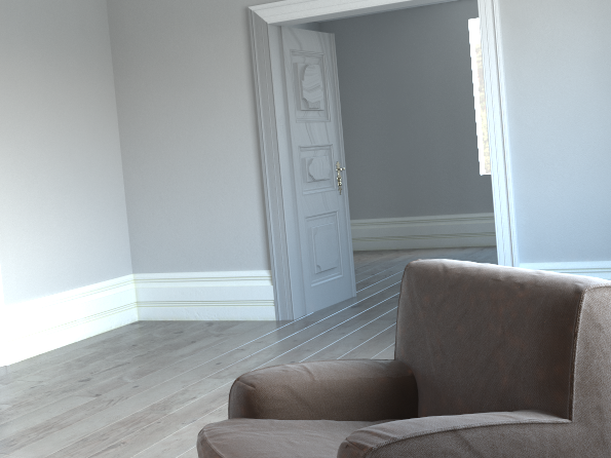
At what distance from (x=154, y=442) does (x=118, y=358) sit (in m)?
1.83

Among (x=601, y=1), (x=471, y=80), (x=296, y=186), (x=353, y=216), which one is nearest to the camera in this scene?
(x=601, y=1)

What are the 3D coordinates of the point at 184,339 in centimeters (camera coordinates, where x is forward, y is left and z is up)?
(603, 80, -73)

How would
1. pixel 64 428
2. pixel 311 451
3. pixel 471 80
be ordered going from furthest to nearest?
1. pixel 471 80
2. pixel 64 428
3. pixel 311 451

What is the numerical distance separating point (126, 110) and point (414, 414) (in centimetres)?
474

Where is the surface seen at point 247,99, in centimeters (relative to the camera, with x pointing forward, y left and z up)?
(638, 41, 92)

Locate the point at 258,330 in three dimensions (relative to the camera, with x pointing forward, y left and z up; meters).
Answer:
(6.13, 0.32, -0.68)

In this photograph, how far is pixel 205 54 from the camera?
21.3ft

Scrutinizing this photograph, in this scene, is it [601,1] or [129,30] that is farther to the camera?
[129,30]

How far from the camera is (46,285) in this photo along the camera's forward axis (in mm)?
6081

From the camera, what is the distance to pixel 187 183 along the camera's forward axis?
21.9ft

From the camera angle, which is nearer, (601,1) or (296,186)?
(601,1)

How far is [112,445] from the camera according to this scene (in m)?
3.83

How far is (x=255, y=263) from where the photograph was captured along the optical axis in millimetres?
6501

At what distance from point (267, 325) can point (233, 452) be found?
13.5 feet

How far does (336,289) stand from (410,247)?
3.40 m

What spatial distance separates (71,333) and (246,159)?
1706 millimetres

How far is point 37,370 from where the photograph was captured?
214 inches

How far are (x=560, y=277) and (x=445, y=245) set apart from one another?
311 inches

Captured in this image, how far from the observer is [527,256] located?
18.7ft

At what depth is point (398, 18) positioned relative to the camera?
394 inches

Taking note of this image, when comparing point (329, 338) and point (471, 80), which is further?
point (471, 80)

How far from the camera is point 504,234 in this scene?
5.71 metres
